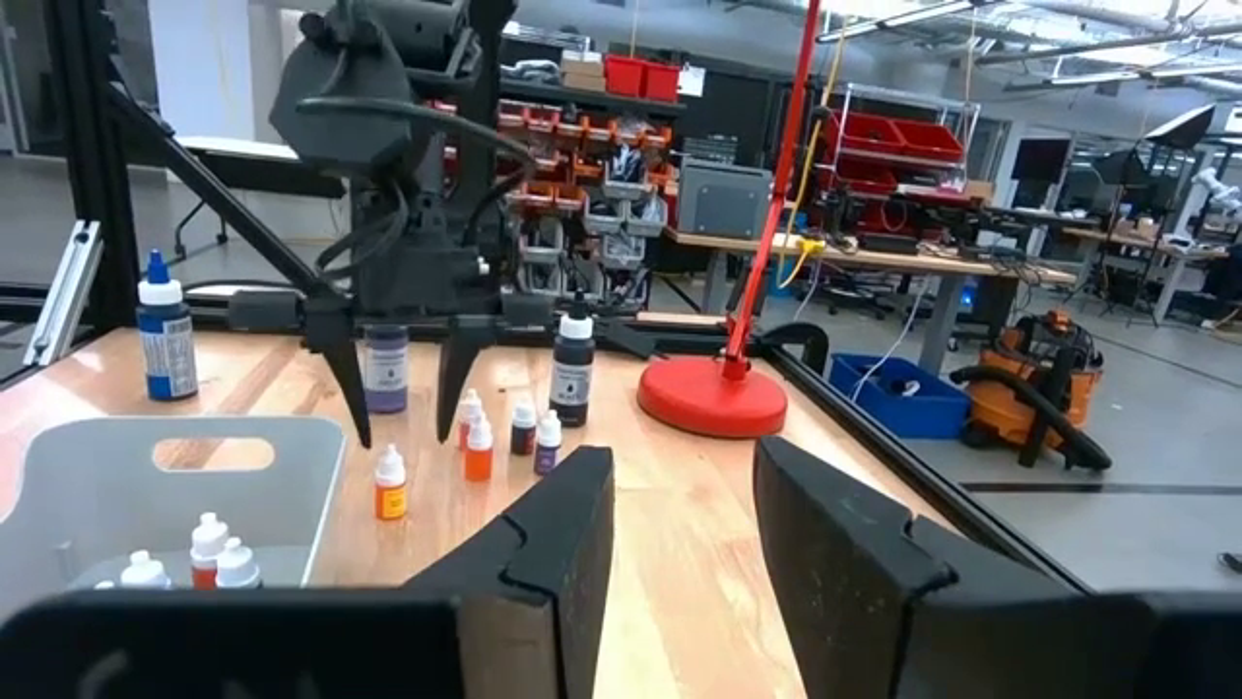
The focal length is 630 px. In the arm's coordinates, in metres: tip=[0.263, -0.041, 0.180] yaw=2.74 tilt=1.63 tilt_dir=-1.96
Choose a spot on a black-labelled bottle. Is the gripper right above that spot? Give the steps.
Black-labelled bottle: at (575, 342)
Going straight down, the gripper lands: below the image
Offset right in the image ≈ -0.042 m
Offset up in the image ≈ 0.405 m
Image right, in the arm's axes = (cos(yaw), sin(yaw)) = (cos(2.74), sin(2.74)) = (-0.920, 0.391)
Image up, in the arm's axes = (-sin(yaw), cos(yaw)) = (-0.391, -0.920)
Move = offset right × image right + offset up × image up = -0.042 × (-0.920, 0.391) + 0.405 × (-0.391, -0.920) = (-0.120, -0.389) m
Goal = tip + move = (0.263, -0.041) + (-0.120, -0.389) = (0.143, -0.430) m
Length of the move = √((-0.120)² + (-0.389)²) = 0.407 m
Lined up (within 0.02 m)? 0.407 ≥ 0.02, so no
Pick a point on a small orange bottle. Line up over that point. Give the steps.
Small orange bottle: at (480, 430)
Going straight down, the gripper lands: below the image
Offset right in the image ≈ -0.098 m
Offset up in the image ≈ 0.310 m
Image right, in the arm's axes = (cos(yaw), sin(yaw)) = (cos(2.74), sin(2.74)) = (-0.920, 0.391)
Image up, in the arm's axes = (-sin(yaw), cos(yaw)) = (-0.391, -0.920)
Move = offset right × image right + offset up × image up = -0.098 × (-0.920, 0.391) + 0.310 × (-0.391, -0.920) = (-0.031, -0.324) m
Goal = tip + move = (0.263, -0.041) + (-0.031, -0.324) = (0.232, -0.365) m
Length of the move = √((-0.031)² + (-0.324)²) = 0.325 m
Lined up to begin with (within 0.02 m)? 0.325 ≥ 0.02, so no
